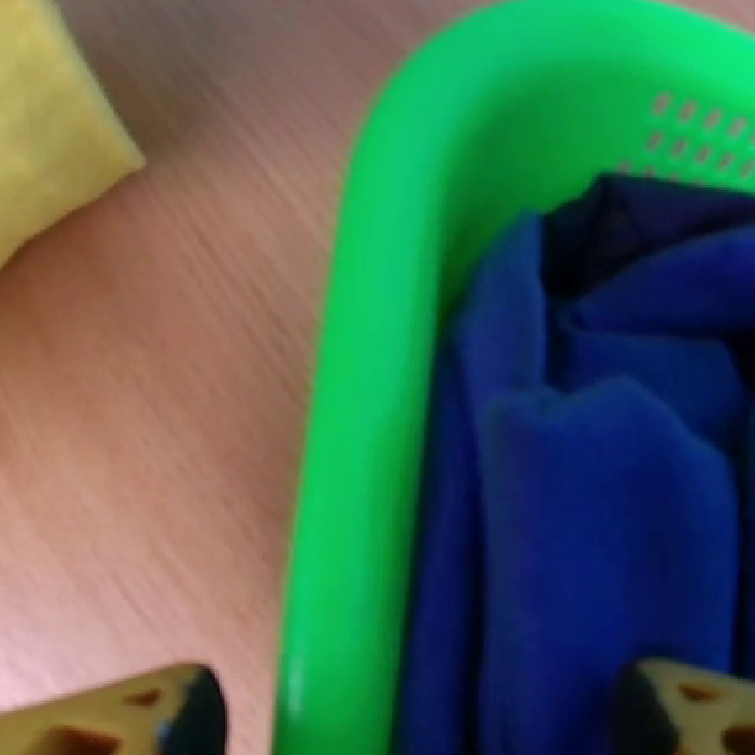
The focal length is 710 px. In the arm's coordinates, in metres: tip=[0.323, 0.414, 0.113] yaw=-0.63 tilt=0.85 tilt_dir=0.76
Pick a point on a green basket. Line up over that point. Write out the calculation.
Green basket: pixel (345, 325)
Where the gripper would land: (434, 696)
Gap right in the image ≈ -0.014 m
Gap up in the image ≈ 0.055 m
Image right, in the arm's axes = (cos(yaw), sin(yaw)) = (cos(-0.63), sin(-0.63)) = (0.808, -0.589)
Image up, in the arm's axes = (-sin(yaw), cos(yaw)) = (0.589, 0.808)
Move = gap right * image right + gap up * image up = -0.014 * (0.808, -0.589) + 0.055 * (0.589, 0.808) = (0.021, 0.053) m
New position = tip + move = (0.323, 0.414) + (0.021, 0.053) = (0.344, 0.467) m
Length of the move = sqrt(0.021^2 + 0.053^2) = 0.057 m
Lined up before moving (within 0.02 m)? 0.057 >= 0.02, so no
